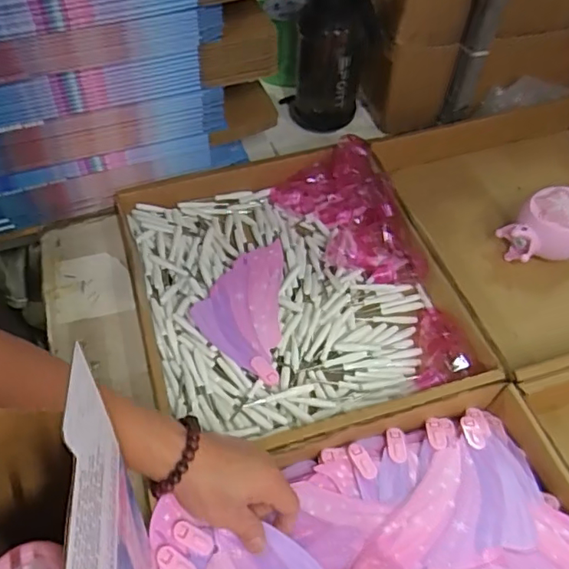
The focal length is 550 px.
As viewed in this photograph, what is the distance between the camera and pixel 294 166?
2.452 feet

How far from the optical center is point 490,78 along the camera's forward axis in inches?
31.23

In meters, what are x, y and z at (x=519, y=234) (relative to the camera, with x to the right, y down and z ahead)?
(0.281, -0.060, 0.669)

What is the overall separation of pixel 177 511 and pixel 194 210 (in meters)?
0.402

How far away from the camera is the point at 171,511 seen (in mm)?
467

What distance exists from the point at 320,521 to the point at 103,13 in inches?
21.39

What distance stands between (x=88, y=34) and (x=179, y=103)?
5.18 inches

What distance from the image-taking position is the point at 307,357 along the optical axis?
0.612 m

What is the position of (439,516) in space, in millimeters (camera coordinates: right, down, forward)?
(133, 199, 474)

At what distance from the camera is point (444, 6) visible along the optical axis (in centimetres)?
69.0

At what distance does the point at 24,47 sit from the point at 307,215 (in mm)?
383

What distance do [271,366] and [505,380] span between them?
0.235 meters

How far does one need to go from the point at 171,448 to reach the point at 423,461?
253mm

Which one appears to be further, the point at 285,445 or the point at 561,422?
the point at 561,422

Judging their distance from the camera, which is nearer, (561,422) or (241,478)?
(241,478)

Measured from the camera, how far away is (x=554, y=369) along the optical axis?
56.0 centimetres

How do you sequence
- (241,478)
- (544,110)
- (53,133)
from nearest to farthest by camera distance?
(241,478) < (53,133) < (544,110)

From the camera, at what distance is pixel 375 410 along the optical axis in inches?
21.10

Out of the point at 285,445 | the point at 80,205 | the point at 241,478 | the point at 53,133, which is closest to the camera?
the point at 241,478

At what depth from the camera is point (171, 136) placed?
0.697 metres

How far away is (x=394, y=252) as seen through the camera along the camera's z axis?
2.277ft

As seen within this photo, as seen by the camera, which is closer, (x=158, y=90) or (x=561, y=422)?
(x=561, y=422)

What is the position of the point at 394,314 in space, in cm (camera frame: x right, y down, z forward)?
(13.1, 3.6, 66.0)
